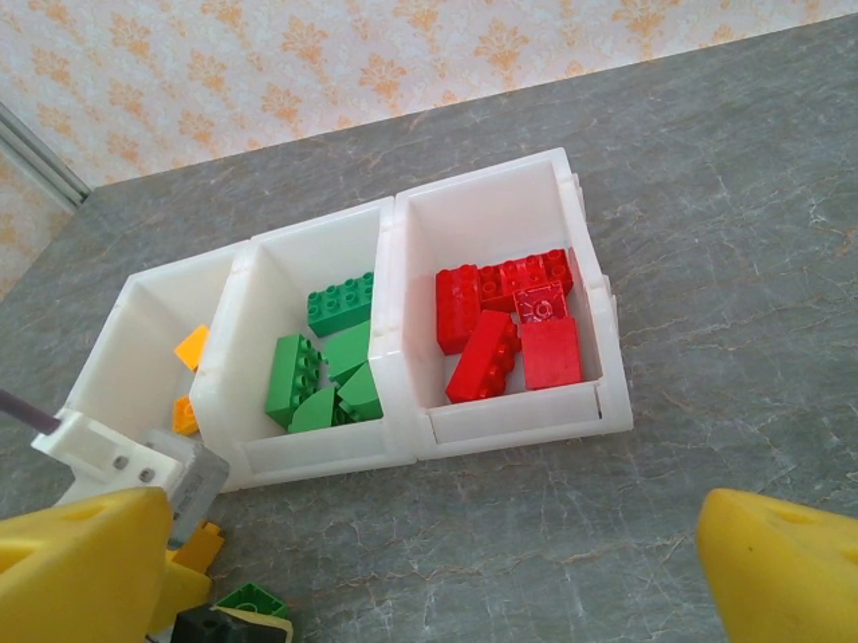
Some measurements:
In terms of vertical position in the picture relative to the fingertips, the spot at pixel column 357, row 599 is further down.
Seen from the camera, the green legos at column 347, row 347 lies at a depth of 358 mm.
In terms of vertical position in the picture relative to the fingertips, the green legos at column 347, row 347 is further up.
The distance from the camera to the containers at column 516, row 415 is 280 mm.
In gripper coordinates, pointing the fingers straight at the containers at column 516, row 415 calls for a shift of 43 mm right and 97 mm down.
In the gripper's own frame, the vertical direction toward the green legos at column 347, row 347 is down.
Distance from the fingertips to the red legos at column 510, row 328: 240 mm.
